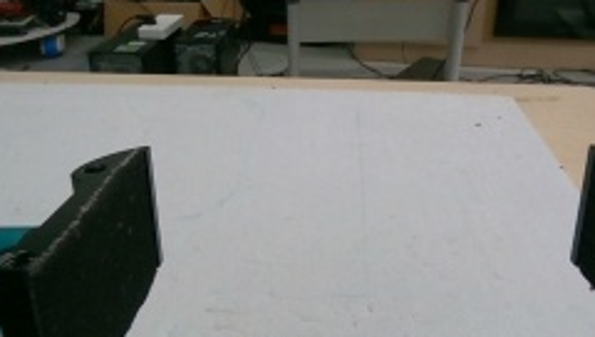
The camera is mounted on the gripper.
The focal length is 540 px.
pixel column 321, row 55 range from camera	279.6 centimeters.
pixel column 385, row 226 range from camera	28.1 centimeters.
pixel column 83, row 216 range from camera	7.6 centimeters.
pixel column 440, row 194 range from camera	30.8 centimeters.
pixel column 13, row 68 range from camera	256.2 centimeters.
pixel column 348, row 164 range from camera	34.1 centimeters.
